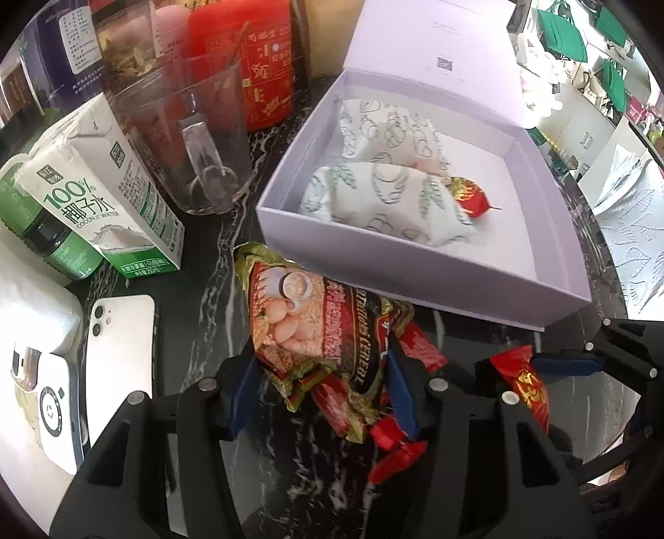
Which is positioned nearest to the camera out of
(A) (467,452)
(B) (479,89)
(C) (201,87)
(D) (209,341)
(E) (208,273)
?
(A) (467,452)

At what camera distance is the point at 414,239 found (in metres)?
0.12

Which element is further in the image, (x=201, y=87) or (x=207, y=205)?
(x=207, y=205)

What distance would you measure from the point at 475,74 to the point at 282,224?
297 millimetres

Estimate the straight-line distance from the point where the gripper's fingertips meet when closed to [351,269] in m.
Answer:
0.04

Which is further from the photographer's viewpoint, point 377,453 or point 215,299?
point 215,299

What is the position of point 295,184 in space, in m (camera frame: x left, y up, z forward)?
(0.018, 0.053, 0.160)

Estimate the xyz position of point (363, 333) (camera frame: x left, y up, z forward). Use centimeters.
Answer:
(-1.6, -2.6, 9.8)

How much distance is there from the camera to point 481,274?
0.365ft

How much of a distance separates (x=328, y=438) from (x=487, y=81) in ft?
1.23

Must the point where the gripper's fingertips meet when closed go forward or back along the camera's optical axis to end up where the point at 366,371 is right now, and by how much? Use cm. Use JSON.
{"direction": "back", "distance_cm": 3.8}

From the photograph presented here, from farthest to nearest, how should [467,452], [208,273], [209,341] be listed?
[208,273]
[209,341]
[467,452]

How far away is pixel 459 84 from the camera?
200 mm

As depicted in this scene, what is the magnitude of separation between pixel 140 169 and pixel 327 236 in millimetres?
112

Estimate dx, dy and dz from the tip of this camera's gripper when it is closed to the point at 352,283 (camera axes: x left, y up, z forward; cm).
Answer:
(-1.8, 2.4, 2.8)

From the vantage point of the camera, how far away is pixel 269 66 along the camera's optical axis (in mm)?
180

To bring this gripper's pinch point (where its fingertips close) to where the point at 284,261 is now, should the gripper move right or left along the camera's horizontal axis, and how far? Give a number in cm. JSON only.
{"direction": "left", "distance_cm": 1.8}

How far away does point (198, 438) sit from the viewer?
50 mm

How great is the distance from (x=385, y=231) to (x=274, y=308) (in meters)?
0.06

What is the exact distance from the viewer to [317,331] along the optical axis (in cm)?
9.4

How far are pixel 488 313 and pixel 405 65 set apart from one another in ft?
0.86

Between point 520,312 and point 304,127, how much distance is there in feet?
0.63

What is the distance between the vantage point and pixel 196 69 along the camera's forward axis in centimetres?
13.4

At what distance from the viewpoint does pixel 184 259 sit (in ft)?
0.55

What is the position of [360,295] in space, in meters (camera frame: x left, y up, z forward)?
(-0.016, -0.013, 0.113)

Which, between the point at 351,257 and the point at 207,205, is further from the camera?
the point at 207,205

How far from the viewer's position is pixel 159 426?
0.06m
